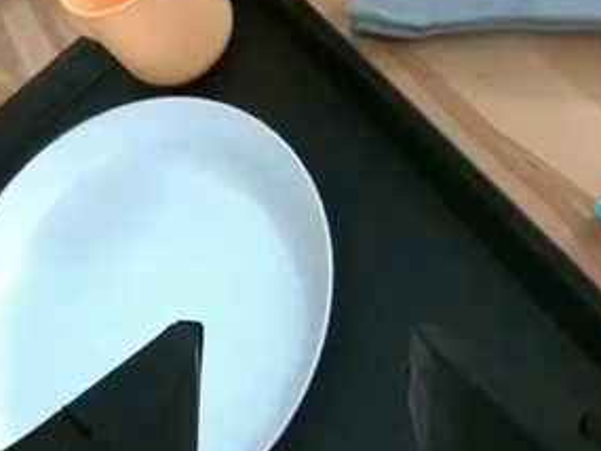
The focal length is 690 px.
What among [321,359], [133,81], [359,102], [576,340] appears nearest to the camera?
[576,340]

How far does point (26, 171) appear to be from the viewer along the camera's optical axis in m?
0.457

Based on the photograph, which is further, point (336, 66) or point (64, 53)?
point (64, 53)

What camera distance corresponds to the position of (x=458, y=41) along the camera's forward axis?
0.412 metres

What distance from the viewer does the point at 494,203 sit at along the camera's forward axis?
0.338 m

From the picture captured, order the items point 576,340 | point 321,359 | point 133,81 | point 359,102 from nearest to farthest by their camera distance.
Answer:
point 576,340 → point 321,359 → point 359,102 → point 133,81

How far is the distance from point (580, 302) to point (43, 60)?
0.436 m

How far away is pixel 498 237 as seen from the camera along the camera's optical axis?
34.7 centimetres

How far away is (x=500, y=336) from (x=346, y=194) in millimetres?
116

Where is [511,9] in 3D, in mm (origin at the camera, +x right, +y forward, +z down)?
(115, 388, -118)

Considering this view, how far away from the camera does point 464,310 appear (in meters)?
0.347

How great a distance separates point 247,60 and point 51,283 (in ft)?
0.647

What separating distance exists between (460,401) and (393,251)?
0.289 metres

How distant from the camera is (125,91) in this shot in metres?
0.491

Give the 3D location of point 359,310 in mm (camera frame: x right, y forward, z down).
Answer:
(30, 365, 45)

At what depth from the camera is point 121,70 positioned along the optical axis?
1.638 feet

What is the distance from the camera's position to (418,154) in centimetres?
38.2

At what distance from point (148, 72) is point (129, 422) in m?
0.407

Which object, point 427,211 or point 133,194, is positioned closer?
point 427,211

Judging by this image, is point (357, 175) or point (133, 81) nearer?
point (357, 175)

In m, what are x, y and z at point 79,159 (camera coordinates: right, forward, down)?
(-0.151, 0.461, -0.045)

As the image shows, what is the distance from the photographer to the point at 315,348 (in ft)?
1.141

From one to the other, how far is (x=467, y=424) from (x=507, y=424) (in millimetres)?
10
